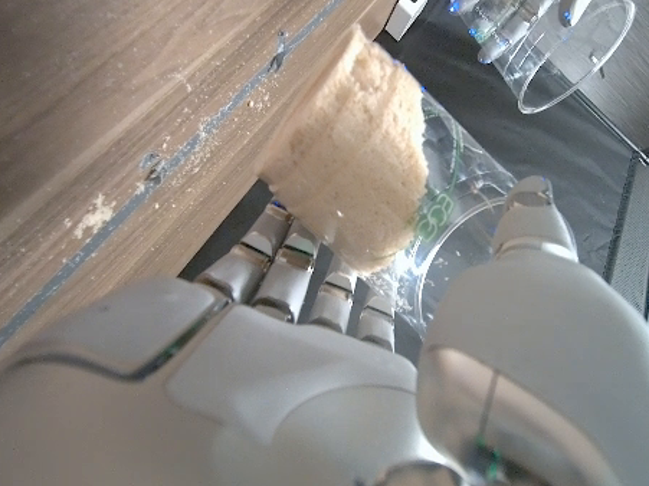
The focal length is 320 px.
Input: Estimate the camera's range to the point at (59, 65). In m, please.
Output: 0.156 meters
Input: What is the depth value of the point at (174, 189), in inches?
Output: 13.0 inches
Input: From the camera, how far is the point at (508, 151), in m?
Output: 0.798 meters
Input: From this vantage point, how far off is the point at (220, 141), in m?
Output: 0.353 meters
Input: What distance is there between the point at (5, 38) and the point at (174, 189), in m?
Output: 0.201 meters
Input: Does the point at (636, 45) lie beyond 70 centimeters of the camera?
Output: yes
